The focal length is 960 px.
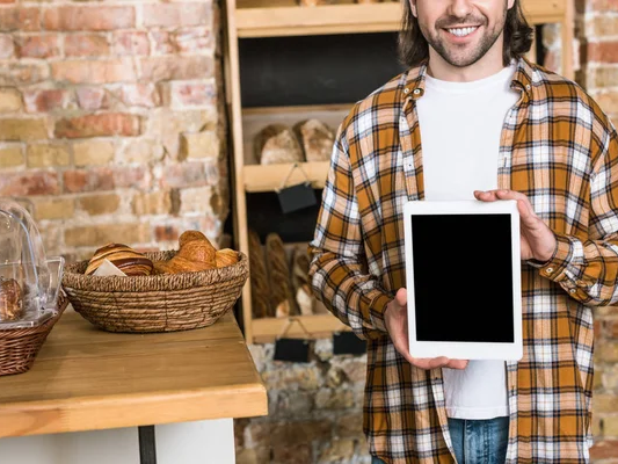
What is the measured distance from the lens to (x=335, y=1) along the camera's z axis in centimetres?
289

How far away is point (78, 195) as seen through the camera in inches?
106

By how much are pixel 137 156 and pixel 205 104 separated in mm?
240

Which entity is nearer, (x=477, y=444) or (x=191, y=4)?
(x=477, y=444)

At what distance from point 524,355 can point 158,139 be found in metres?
1.38

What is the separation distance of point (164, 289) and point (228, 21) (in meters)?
1.39

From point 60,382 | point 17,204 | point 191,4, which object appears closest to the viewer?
point 60,382

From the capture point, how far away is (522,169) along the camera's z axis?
5.48 ft

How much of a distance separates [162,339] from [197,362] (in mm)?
164

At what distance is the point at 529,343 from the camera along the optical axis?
5.49 ft

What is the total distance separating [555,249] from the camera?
1553 millimetres

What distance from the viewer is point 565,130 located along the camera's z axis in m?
1.69

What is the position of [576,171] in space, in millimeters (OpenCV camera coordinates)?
(471, -107, 1679)

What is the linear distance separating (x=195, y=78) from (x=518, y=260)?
1498 millimetres

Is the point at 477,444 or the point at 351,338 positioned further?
the point at 351,338

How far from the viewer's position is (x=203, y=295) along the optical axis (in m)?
1.53

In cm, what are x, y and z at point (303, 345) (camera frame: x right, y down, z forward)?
(-2, 33, 281)

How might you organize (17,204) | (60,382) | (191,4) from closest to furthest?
(60,382) < (17,204) < (191,4)

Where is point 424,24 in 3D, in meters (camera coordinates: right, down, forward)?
(0.21, -0.37, 1.70)

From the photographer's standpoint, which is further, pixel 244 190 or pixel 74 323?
pixel 244 190

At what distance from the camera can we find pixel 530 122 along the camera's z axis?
5.55ft

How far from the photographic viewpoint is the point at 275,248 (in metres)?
2.94

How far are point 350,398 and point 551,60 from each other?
1.19 m
